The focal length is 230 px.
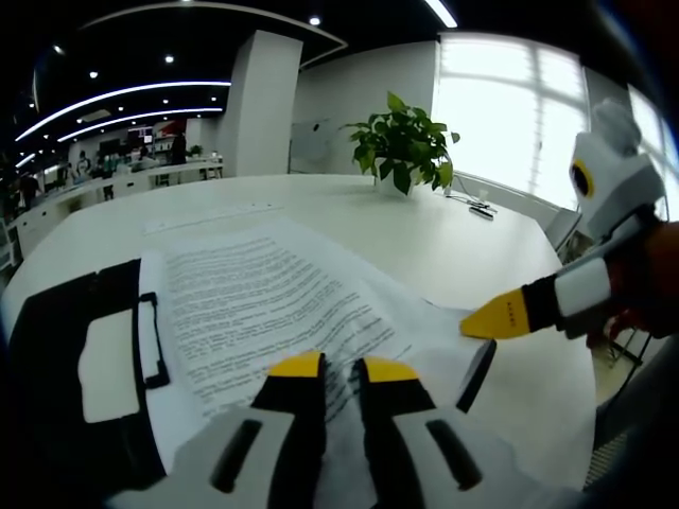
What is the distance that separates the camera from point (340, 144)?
2827mm

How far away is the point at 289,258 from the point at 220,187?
0.60 meters

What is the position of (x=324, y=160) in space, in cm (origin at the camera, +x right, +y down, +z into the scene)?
(-26.7, -138.4, 308.1)

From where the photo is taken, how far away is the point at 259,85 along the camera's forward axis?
196.8 cm

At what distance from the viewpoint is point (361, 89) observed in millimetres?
2422

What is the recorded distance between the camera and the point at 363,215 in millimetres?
450

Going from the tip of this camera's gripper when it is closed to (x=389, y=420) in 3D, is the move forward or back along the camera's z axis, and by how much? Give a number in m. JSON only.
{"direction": "back", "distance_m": 0.061}

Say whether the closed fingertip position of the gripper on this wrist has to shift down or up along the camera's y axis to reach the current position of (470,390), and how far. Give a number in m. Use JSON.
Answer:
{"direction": "down", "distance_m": 0.030}

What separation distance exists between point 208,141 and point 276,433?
276.27 inches

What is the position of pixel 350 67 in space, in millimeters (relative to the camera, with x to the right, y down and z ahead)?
(123, -2757, 2428)

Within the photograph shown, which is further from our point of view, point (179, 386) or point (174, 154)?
point (174, 154)

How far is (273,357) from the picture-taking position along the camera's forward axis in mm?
113

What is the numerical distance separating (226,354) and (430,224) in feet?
1.51

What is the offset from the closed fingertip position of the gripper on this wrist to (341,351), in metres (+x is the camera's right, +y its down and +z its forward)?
(-0.004, -0.002, 0.007)

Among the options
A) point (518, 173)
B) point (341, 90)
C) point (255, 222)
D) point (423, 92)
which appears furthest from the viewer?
point (341, 90)

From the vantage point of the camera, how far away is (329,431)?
77mm

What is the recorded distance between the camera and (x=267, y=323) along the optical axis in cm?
13.7

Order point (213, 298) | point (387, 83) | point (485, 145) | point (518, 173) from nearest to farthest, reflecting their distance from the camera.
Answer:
point (213, 298) < point (518, 173) < point (485, 145) < point (387, 83)

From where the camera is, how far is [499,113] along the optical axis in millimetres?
1453

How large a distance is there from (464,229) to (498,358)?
15.89 inches

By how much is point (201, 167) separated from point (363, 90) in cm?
224.0

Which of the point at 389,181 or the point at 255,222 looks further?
the point at 389,181

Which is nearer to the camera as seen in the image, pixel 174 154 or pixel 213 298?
pixel 213 298

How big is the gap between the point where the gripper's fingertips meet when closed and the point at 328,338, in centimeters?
2.1

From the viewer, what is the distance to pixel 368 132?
2.299 feet

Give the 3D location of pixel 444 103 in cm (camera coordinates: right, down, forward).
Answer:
(109.6, -163.2, 181.8)

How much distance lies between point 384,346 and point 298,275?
0.10 m
